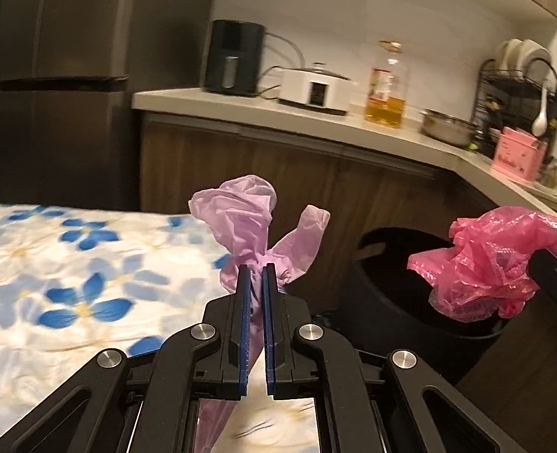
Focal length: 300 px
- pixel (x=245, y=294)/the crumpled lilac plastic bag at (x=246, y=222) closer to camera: pixel (x=245, y=294)
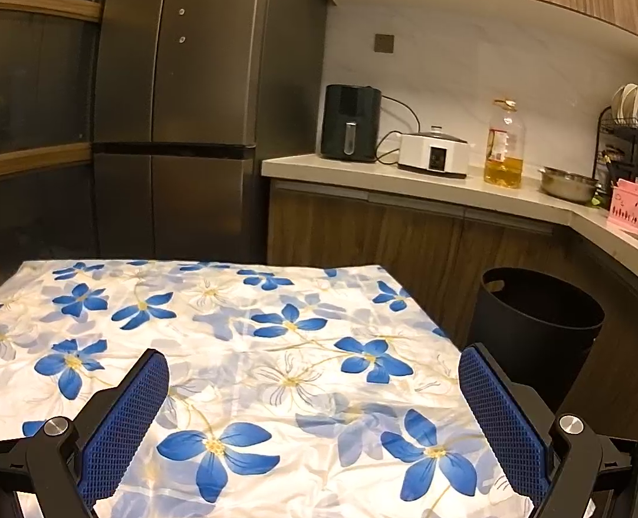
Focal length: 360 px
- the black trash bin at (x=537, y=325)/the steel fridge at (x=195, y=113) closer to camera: the black trash bin
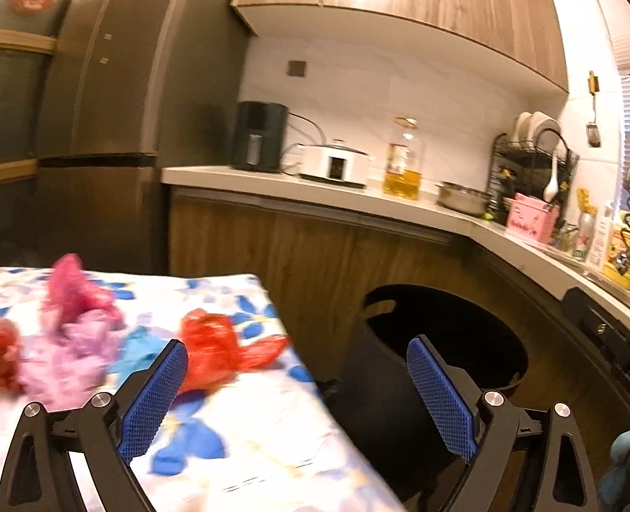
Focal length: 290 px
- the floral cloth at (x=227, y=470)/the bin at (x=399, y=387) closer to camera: the floral cloth
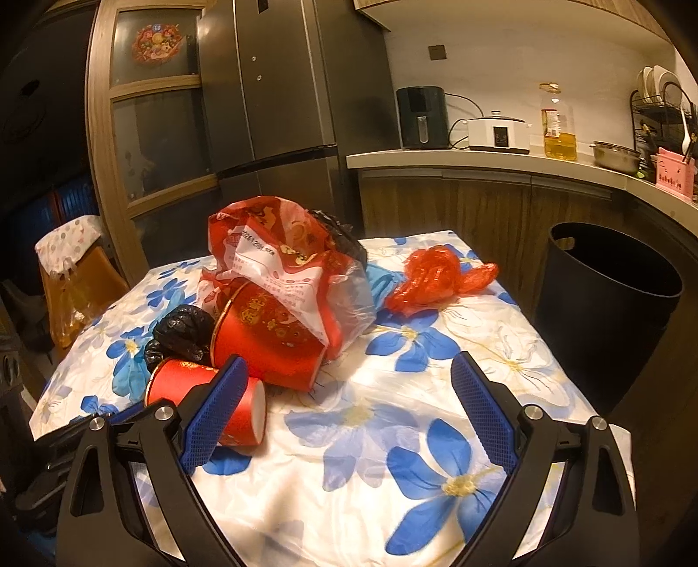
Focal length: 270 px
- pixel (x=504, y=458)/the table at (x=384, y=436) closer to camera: pixel (x=504, y=458)
